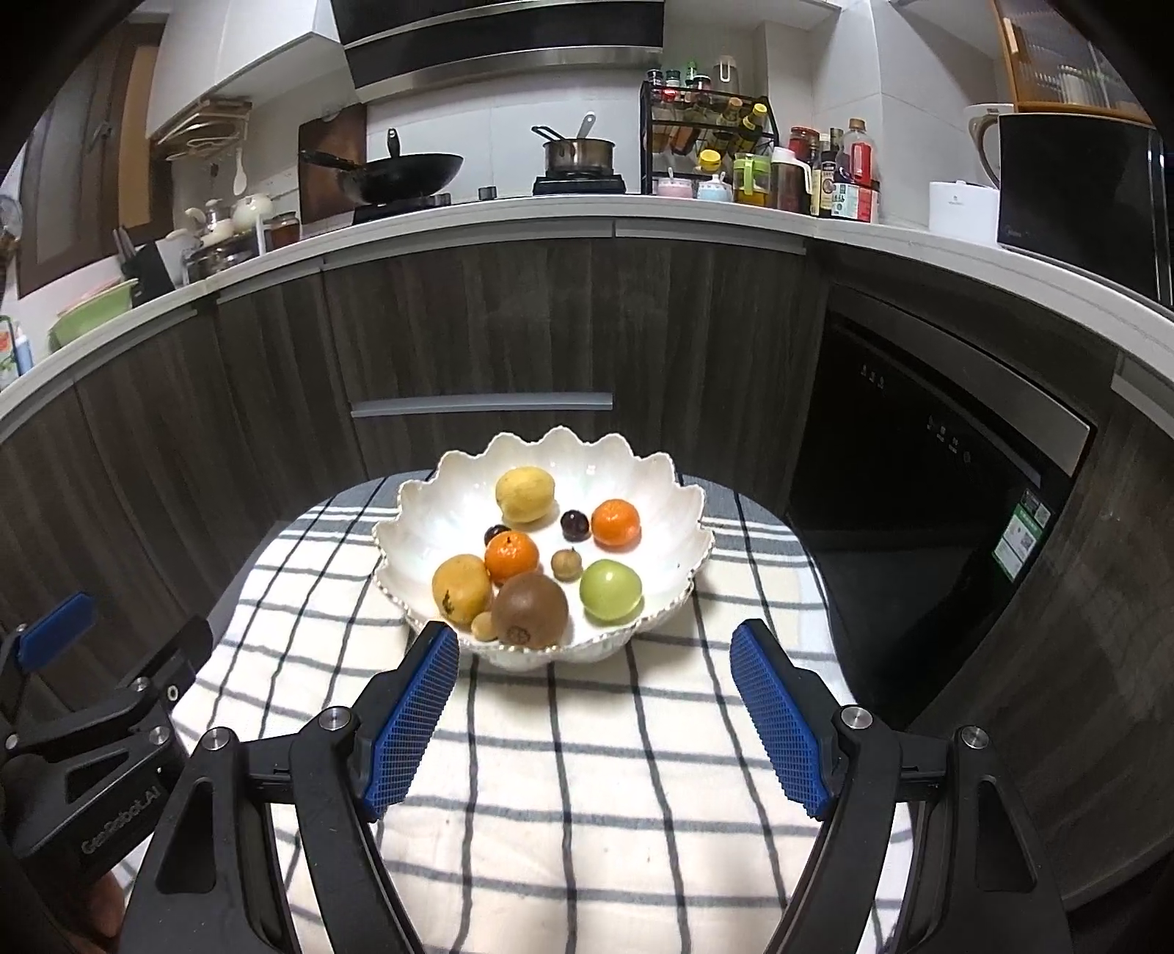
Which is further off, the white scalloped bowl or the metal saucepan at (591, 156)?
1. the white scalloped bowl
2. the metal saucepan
2.
